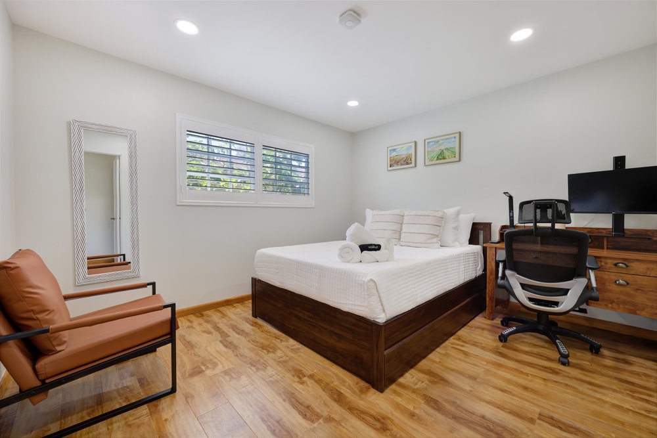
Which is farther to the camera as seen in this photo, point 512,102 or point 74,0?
point 512,102

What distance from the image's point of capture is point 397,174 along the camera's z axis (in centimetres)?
420

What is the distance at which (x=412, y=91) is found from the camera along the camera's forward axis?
322 cm

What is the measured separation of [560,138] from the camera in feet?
9.16

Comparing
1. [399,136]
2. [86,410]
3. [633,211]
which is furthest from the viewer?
[399,136]

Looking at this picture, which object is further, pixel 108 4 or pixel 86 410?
pixel 108 4

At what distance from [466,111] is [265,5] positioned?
275cm

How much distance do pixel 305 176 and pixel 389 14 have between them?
2.47m

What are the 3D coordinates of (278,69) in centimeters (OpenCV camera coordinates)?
(-52, -155, 273)

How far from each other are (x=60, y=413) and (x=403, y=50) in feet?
11.6

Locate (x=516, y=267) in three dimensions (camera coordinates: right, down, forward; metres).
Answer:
(1.59, 0.41, 2.23)

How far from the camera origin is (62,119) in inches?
89.1

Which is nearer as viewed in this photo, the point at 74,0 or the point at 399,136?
the point at 74,0

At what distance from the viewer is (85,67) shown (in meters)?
2.38

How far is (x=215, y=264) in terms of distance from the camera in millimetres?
3170

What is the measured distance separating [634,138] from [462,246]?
1763mm

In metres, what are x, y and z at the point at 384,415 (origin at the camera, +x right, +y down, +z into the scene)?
(0.31, 1.10, 1.47)

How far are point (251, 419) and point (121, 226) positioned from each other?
7.13 ft

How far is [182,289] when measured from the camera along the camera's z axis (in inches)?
114

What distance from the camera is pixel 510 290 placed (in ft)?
7.35

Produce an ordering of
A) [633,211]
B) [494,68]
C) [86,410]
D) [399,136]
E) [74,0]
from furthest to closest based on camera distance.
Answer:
1. [399,136]
2. [494,68]
3. [633,211]
4. [74,0]
5. [86,410]

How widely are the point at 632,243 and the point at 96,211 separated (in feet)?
15.5

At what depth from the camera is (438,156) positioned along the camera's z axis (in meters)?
3.70
